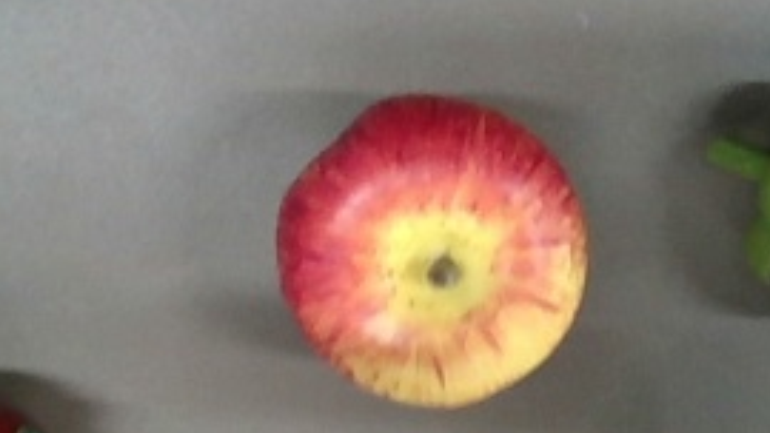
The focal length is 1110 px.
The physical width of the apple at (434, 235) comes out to 6.7 centimetres.
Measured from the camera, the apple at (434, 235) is 24.5 centimetres away.
